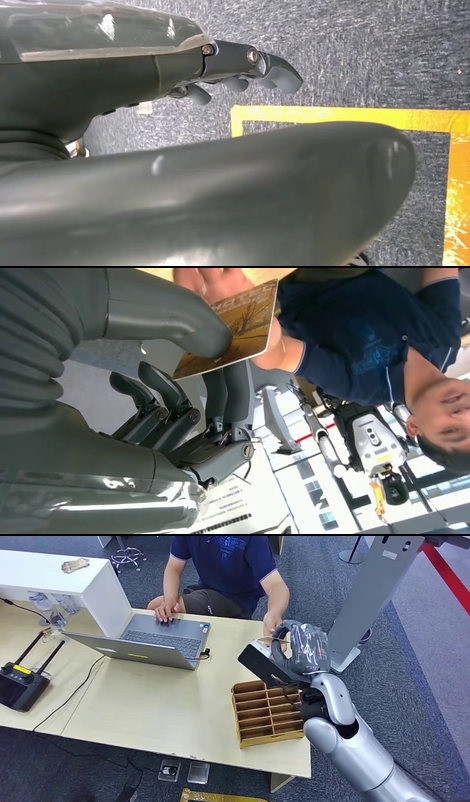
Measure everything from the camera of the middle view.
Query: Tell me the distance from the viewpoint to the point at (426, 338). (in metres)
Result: 0.562 m
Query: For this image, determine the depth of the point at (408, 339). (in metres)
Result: 0.566 m
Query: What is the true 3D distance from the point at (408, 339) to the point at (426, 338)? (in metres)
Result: 0.038 m
